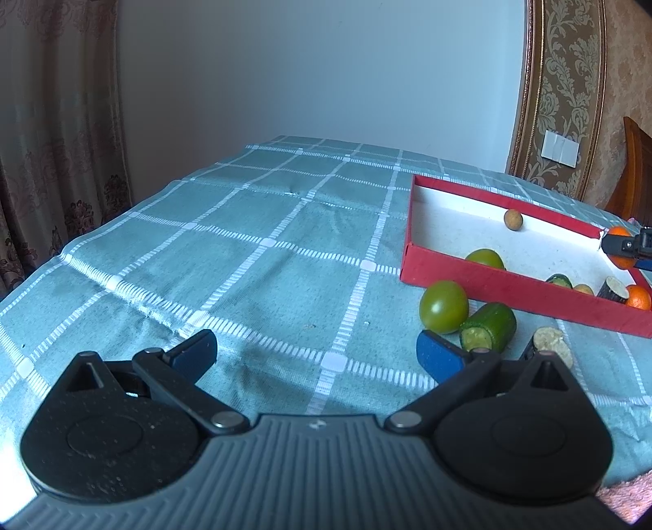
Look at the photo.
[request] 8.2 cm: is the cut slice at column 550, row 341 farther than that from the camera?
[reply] yes
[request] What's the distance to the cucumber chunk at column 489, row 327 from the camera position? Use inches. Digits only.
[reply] 5.9
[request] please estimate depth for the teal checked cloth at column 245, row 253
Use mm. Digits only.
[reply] 249
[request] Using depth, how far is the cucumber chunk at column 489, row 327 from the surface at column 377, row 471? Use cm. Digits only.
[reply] 13.5
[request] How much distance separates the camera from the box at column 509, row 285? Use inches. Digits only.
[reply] 7.6
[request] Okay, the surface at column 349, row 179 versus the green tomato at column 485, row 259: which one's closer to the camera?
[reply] green tomato at column 485, row 259
